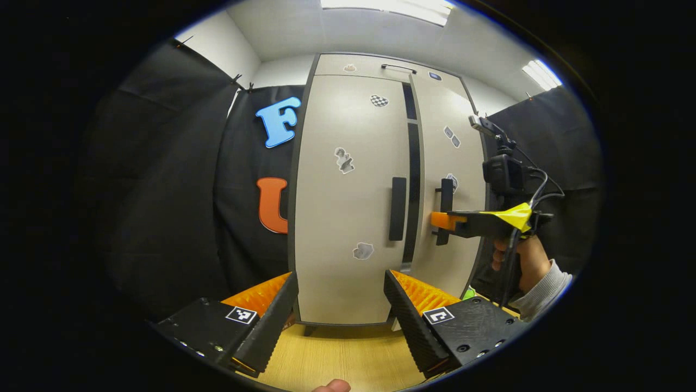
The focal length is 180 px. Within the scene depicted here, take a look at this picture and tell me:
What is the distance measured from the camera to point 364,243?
0.353 m

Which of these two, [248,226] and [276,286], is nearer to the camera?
[276,286]

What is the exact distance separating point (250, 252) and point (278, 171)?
0.452 m

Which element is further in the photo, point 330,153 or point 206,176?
point 206,176

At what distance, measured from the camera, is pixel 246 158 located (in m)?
0.710

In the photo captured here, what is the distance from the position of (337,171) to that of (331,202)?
7.2 cm

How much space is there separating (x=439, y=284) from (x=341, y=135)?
446mm

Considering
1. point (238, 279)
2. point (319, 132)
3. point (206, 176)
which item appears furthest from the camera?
point (238, 279)

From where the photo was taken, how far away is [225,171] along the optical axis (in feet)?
2.248

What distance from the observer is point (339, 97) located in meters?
0.348

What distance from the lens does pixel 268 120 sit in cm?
75.1

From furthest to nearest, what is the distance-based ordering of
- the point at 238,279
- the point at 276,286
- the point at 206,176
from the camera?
the point at 238,279 > the point at 206,176 > the point at 276,286

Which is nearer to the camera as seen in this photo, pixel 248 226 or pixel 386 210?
pixel 386 210

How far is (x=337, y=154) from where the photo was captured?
34.8 centimetres

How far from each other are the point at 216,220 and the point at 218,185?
0.640 feet

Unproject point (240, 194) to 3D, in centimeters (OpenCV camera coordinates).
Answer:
(-49.3, -2.2, 69.5)

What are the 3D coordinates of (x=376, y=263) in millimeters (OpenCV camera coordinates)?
(64, 162, 355)

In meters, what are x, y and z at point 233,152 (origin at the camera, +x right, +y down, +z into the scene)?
(-0.556, -0.257, 0.696)

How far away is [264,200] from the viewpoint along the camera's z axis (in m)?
0.710

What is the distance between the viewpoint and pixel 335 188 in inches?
13.73

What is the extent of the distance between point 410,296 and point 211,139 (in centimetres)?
91.8

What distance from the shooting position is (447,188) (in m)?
0.294

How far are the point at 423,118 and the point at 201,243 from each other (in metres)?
0.907
